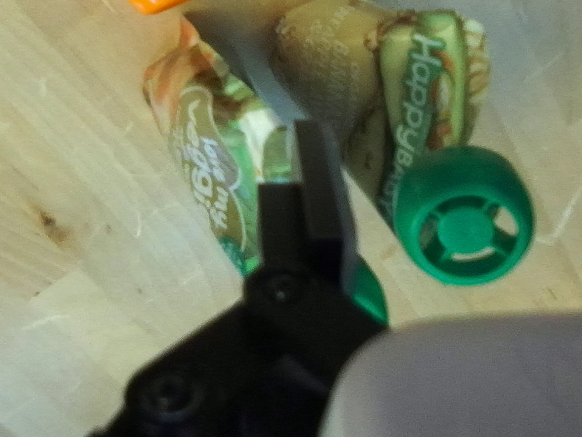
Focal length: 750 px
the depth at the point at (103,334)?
359 mm.

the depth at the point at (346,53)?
235 mm.

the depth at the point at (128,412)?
106 mm.

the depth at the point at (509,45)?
339 mm.

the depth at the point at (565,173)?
389 mm.

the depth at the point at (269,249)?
136 mm.

